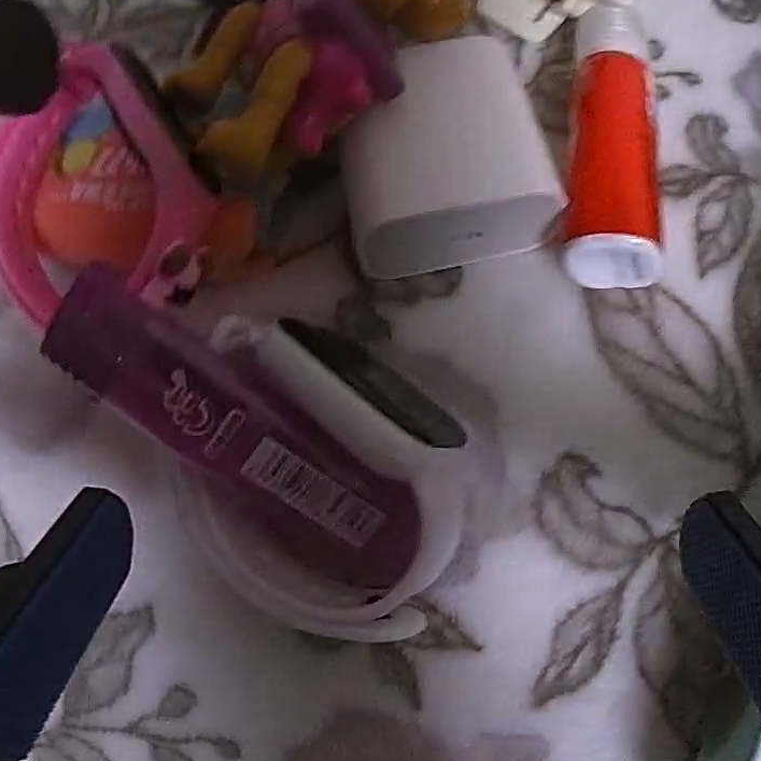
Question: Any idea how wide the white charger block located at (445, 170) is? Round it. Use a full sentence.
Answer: The width across the white charger block located at (445, 170) works out to 4 cm.

